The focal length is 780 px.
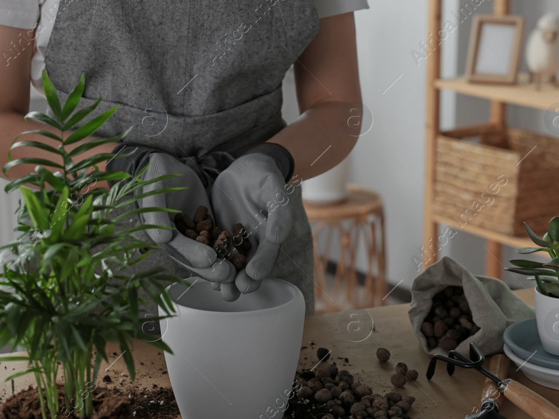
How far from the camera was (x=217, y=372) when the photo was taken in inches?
33.0

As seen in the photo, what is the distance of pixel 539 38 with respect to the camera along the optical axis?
7.94ft

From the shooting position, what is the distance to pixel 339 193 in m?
2.72

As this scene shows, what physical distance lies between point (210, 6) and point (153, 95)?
0.16 m

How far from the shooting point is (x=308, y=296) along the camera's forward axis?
4.22ft

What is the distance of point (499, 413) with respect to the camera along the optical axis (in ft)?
2.92

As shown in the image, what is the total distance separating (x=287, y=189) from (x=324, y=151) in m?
0.11

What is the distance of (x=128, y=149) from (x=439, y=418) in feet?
1.85

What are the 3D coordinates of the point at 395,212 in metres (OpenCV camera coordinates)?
(0.50, 0.01, 3.38)

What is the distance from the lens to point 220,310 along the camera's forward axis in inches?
37.2

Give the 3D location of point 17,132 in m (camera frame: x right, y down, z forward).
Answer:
(-0.38, -0.11, 1.13)

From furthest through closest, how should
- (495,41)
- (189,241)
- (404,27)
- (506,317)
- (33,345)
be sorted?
(404,27)
(495,41)
(506,317)
(189,241)
(33,345)

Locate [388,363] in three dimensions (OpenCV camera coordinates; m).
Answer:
(0.14, 0.20, 1.04)

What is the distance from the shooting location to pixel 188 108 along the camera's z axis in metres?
1.20

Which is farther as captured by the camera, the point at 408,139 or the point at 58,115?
the point at 408,139

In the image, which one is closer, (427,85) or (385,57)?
(427,85)

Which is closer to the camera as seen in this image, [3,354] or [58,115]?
[58,115]

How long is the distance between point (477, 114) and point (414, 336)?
2.11 metres

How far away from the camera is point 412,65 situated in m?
3.13

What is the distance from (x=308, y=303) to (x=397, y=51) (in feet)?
6.95

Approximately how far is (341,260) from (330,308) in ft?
0.84

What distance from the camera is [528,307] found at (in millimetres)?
1142

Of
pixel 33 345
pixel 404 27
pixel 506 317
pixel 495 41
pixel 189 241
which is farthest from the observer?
pixel 404 27
